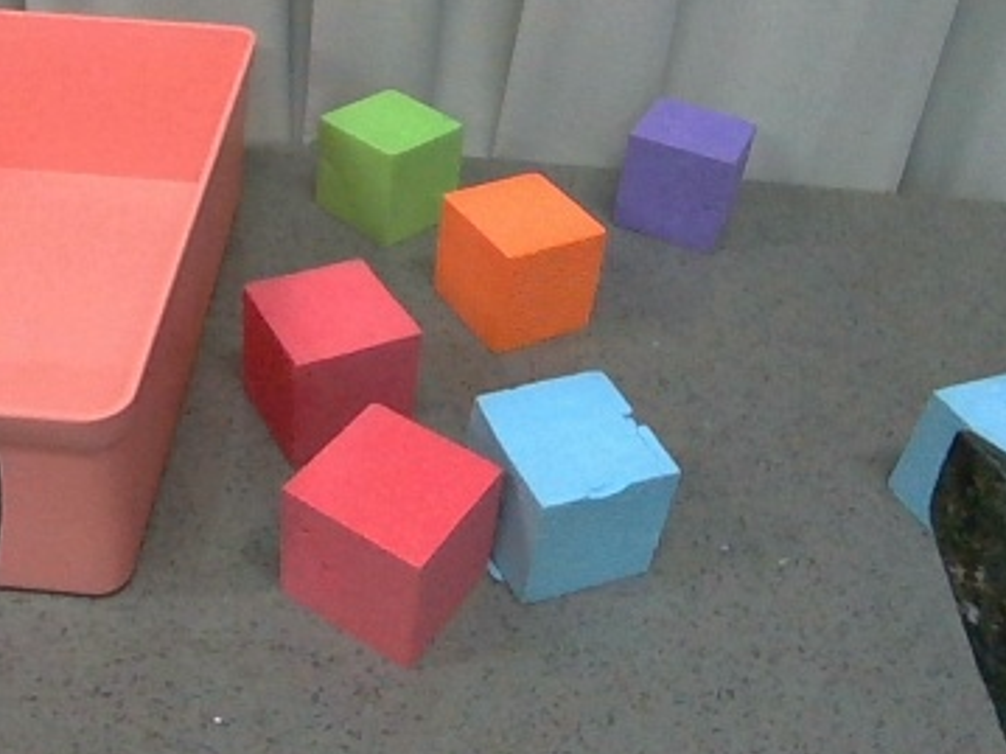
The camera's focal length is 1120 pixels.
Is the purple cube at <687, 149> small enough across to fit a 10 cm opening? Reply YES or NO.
YES

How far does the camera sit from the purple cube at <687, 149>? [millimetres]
628 mm

